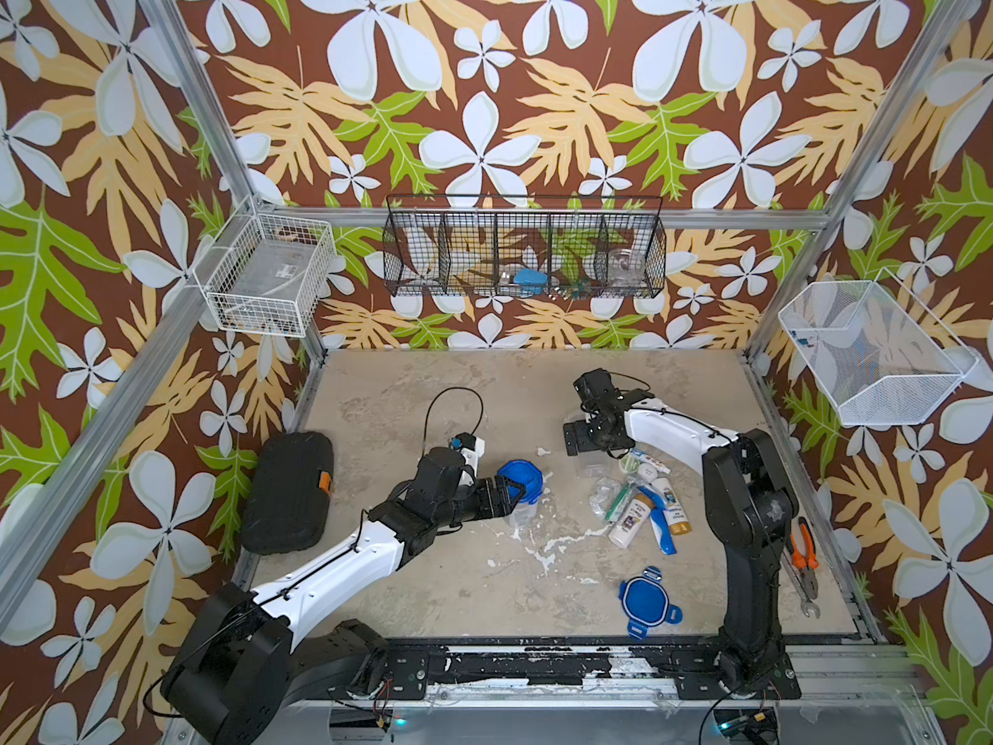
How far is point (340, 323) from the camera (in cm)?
119.9
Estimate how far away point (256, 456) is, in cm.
97.2
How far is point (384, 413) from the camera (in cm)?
110.7
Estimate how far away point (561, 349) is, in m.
1.267
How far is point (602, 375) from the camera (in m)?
0.820
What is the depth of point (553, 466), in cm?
101.0
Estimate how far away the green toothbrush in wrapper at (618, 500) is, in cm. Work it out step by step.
Opposite edges: (605, 520), (630, 480)
True size: about 9.9 cm
Size in the image = sqrt((630 - 605)^2 + (520 - 480)^2) = 47 px
Focal length: about 450 px
Depth = focal length * true size / size in the image = 450 * 9.9 / 47 = 94.8 cm
